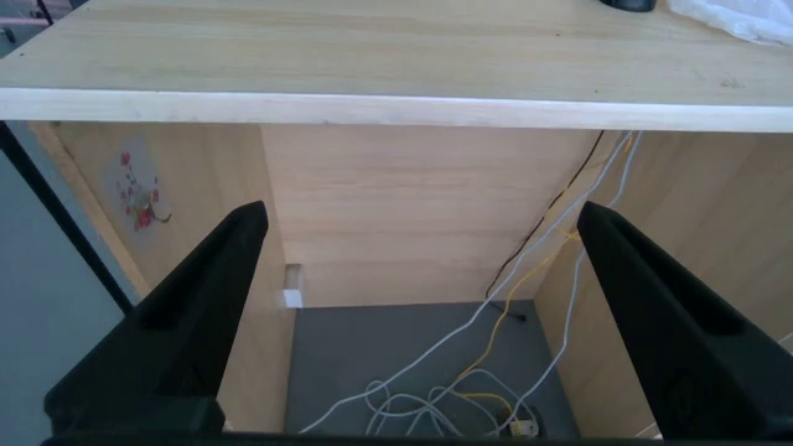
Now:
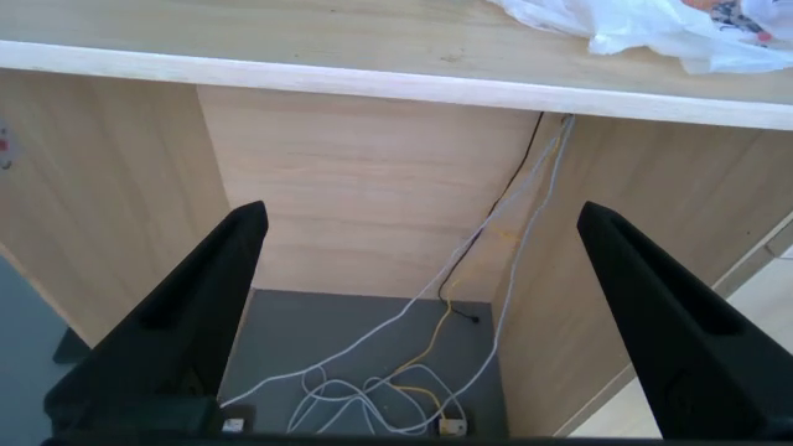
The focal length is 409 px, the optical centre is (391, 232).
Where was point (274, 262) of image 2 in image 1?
[323, 278]
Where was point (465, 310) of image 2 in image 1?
[510, 309]
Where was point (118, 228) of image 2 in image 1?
hidden
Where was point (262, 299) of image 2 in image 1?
[306, 320]
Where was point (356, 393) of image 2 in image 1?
[423, 405]
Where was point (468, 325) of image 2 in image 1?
[517, 324]
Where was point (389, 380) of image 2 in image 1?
[453, 389]
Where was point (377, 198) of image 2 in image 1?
[435, 208]
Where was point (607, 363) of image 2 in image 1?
hidden
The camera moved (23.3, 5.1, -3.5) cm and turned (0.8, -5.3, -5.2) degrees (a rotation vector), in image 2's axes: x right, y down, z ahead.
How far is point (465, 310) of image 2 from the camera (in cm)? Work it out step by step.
Same point in image 1: (510, 309)
Lens distortion: small
With the camera's turn undone = (510, 309) rotated by (-0.8, 5.3, 5.2) degrees = (545, 330)
Shift in x = 545 - 465 = 80 px
Pixels from centre = 545 - 391 = 154 px
Depth = (focal length · move right - pixels from centre · move ahead) / shift = (409 · 23.3 - 154 · (-3.5)) / 80 = (9529.7 - (-539)) / 80 = 10068.7 / 80 = 125.9 cm
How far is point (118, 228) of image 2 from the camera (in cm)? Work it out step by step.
Same point in image 1: hidden, so can't triangulate
Depth ≈ 61.9 cm
